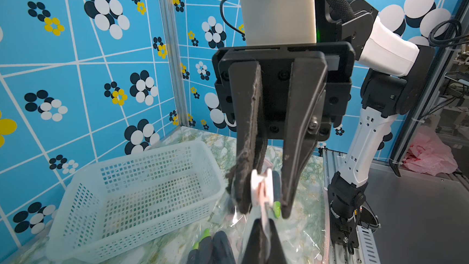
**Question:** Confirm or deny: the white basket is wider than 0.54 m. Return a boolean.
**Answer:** False

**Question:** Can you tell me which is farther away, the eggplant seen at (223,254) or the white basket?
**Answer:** white basket

